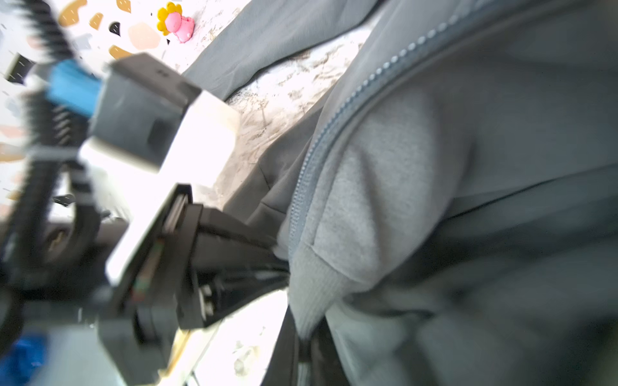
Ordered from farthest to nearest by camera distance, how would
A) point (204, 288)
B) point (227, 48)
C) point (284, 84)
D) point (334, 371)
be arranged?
point (227, 48) > point (284, 84) > point (204, 288) > point (334, 371)

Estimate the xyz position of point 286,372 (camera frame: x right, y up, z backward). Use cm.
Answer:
(-0.5, -4.7, -6.0)

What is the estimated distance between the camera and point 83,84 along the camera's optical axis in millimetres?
76

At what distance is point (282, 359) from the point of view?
6.4 cm

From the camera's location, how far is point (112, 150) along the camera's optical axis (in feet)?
0.267

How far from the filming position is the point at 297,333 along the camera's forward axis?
0.239 ft

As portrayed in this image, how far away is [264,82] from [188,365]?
0.974ft

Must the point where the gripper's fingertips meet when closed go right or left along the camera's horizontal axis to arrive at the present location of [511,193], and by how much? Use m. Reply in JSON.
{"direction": "right", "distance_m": 0.104}

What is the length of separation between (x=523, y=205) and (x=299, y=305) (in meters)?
0.115

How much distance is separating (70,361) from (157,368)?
1.683 ft

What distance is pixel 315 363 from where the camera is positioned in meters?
0.063

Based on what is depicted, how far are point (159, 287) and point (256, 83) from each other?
24.2cm

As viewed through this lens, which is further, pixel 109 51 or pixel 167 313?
pixel 109 51

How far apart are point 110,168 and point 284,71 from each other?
0.207 meters

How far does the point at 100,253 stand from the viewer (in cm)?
11.1

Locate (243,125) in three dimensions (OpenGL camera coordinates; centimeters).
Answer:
(-7.4, 7.5, -26.7)

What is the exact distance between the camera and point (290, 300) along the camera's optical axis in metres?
0.085

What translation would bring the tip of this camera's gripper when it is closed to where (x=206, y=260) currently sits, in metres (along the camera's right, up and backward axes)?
(-0.051, 0.015, -0.022)

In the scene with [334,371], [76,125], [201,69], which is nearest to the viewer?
[334,371]

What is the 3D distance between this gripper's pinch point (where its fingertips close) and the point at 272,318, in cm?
10.9

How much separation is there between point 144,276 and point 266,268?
6.4 centimetres

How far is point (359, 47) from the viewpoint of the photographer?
0.644ft

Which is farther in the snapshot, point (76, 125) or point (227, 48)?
point (227, 48)

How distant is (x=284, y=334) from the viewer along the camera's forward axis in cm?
7.4

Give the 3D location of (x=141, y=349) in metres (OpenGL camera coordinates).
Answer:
(-0.073, -0.067, -0.098)

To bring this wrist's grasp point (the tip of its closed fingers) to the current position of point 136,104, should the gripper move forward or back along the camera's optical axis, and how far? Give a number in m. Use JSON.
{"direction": "back", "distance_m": 0.019}
